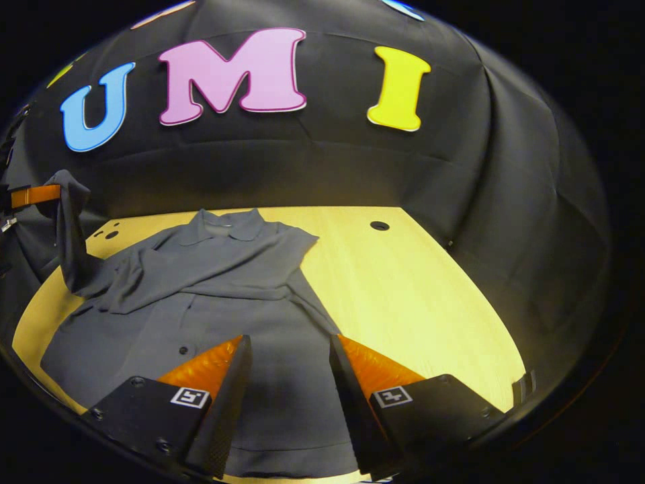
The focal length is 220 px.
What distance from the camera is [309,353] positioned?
0.797ft

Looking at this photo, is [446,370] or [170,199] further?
[170,199]

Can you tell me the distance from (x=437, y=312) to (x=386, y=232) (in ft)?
0.92

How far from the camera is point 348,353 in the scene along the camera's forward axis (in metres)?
0.12

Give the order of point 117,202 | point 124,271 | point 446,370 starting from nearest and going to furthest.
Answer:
1. point 446,370
2. point 124,271
3. point 117,202

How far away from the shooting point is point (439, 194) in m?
0.64

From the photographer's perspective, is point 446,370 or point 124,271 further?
point 124,271

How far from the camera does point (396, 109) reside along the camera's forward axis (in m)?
0.43

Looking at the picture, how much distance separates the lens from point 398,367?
0.312 ft

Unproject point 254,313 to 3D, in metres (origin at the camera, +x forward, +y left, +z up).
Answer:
(0.295, 0.099, -0.122)

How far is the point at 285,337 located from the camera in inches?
10.31

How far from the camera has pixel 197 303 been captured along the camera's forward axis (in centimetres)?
29.4

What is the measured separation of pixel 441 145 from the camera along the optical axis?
0.52 meters

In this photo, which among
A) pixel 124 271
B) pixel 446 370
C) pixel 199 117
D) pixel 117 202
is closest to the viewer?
pixel 446 370

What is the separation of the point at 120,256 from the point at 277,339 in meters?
0.47

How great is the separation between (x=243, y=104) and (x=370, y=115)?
0.30 m

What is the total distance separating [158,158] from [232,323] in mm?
523

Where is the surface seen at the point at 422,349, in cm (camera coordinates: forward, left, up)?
(24.7, -14.9, -16.8)

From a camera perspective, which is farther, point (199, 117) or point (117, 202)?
point (117, 202)

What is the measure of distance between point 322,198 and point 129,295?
1.833 feet

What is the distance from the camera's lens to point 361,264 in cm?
41.9

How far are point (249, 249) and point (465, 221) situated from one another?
724 millimetres

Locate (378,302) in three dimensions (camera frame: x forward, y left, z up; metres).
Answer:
(0.331, -0.094, -0.110)
